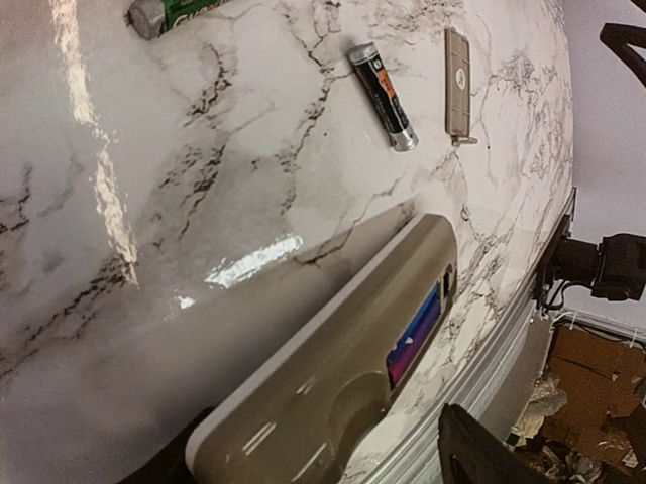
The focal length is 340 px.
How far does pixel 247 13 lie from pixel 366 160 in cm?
6.4

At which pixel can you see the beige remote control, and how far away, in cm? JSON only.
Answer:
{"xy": [333, 388], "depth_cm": 8.3}

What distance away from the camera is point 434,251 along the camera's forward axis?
0.394 ft

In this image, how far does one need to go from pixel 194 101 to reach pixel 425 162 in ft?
0.340

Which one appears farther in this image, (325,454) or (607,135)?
(607,135)

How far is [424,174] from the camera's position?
0.476ft

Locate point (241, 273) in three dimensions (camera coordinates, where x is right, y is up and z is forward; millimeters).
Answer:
(-24, -7, 92)

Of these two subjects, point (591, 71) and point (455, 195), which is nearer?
point (455, 195)

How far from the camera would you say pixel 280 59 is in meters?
0.085

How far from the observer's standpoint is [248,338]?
3.86 inches

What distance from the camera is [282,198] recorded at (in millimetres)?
96

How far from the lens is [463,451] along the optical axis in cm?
7.6

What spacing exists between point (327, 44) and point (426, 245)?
0.249 feet

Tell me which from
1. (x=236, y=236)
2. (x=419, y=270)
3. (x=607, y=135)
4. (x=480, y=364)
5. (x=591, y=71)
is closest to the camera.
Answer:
(x=236, y=236)

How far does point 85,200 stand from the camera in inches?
2.37

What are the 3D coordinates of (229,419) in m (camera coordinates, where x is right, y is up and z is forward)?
(-0.022, -0.038, 0.067)

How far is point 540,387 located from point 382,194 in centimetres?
203.2

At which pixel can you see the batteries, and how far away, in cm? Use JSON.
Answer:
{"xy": [384, 95], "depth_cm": 10.5}

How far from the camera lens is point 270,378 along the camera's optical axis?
0.076 m
